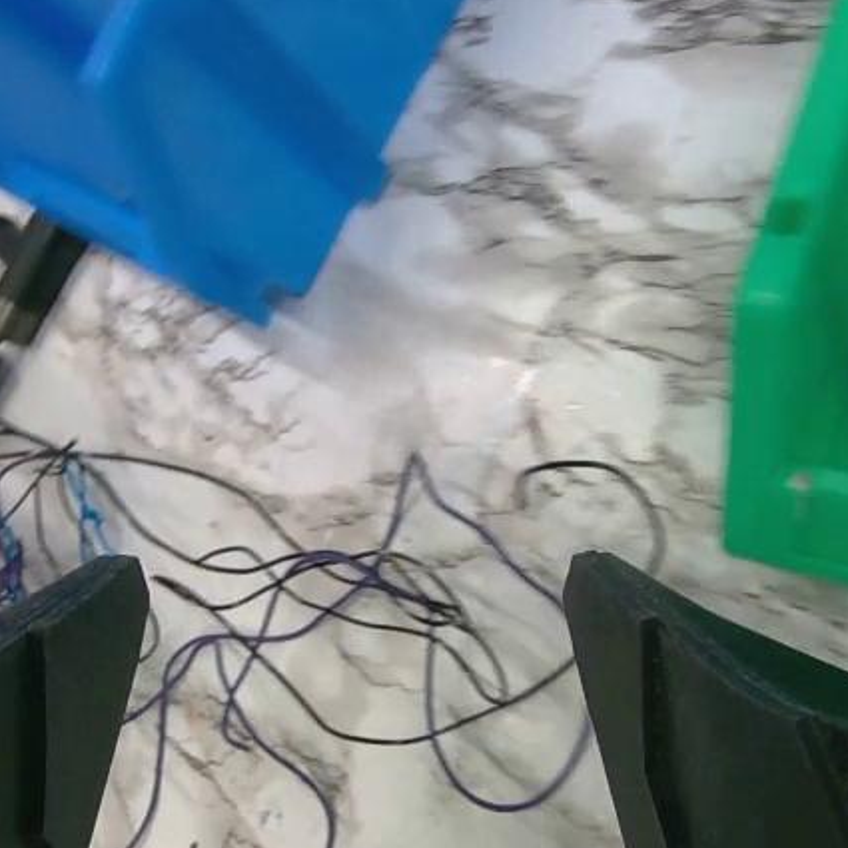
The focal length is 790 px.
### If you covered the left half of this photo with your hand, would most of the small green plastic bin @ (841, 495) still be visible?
yes

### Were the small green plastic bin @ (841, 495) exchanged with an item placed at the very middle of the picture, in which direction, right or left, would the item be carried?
right

